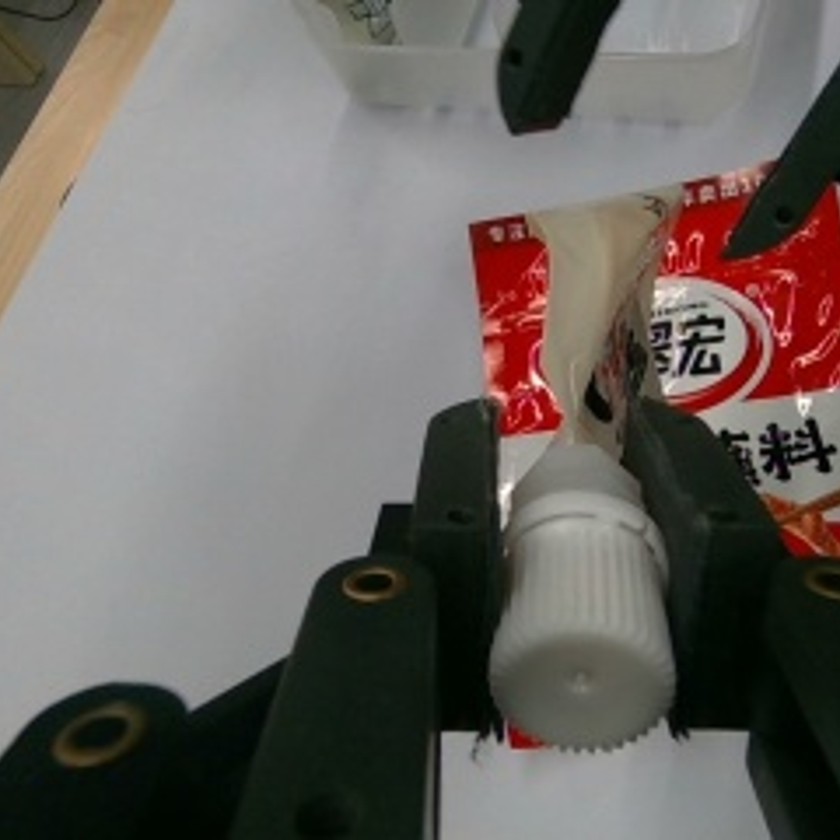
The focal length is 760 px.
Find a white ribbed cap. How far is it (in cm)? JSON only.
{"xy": [582, 652], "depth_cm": 7.8}
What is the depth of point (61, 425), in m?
0.385
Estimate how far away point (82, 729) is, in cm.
6.0
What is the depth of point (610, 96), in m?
0.363
